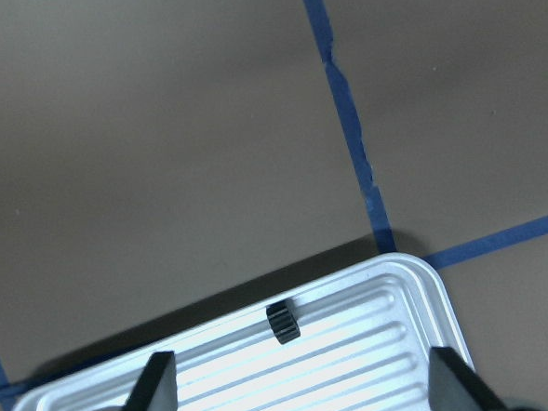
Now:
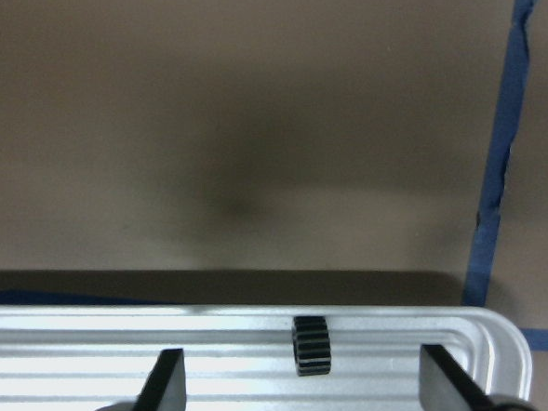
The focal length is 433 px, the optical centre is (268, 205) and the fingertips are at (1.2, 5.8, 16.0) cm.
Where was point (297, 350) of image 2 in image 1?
[272, 328]
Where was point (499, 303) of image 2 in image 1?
[406, 244]
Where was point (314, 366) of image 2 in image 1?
[285, 335]
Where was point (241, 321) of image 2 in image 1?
[236, 323]
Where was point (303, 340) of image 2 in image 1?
[273, 320]
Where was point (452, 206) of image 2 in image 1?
[342, 191]
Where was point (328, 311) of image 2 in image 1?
[289, 294]
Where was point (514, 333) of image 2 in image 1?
[420, 261]
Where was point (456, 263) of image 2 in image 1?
[363, 229]
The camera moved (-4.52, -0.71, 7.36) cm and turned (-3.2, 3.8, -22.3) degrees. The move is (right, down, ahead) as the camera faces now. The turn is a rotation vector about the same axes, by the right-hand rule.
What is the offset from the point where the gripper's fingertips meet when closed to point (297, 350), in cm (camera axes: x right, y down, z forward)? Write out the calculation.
In image 1: (272, 328)
Lens distortion: small
Without the rotation = (272, 328) rotated by (3.2, -3.8, 22.3) degrees = (202, 290)
Shift in x = 202 - 297 = -95 px
Pixels from centre = 202 - 268 = -66 px
Depth = (focal length · move right - pixels from centre · move ahead) / shift = (433 · (-4.52) - (-66) · 7.36) / (-95) = (-1957.16 - (-485.76)) / (-95) = -1471.4 / (-95) = 15.5 cm
Right of the camera = (x - centre x) · depth / focal length = (297 - 268) · 15.5 / 433 = 1.0 cm
Down from the camera = (y - centre y) · depth / focal length = (350 - 205) · 15.5 / 433 = 5.2 cm
Offset = (right, down, depth) - fingertips = (1.0, 5.2, 15.5) - (1.2, 5.8, 16.0) = (-0.2, -0.6, -0.5) cm
Between the fingers? yes
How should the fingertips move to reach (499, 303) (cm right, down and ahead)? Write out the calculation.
In image 1: (406, 244)
Lens distortion: small
Without the rotation = (406, 244) rotated by (3.2, -3.8, 22.3) degrees = (355, 263)
Shift in x = 355 - 499 = -144 px
Pixels from centre = 355 - 268 = 87 px
Depth = (focal length · move right - pixels from centre · move ahead) / shift = (433 · (-4.52) - 87 · 7.36) / (-144) = (-1957.16 - 640.32) / (-144) = -2597.48 / (-144) = 18.0 cm
Right of the camera = (x - centre x) · depth / focal length = (499 - 268) · 18.0 / 433 = 9.6 cm
Down from the camera = (y - centre y) · depth / focal length = (303 - 205) · 18.0 / 433 = 4.1 cm
Offset = (right, down, depth) - fingertips = (9.6, 4.1, 18.0) - (1.2, 5.8, 16.0) = (8.4, -1.7, 2.0) cm
Between the fingers? no
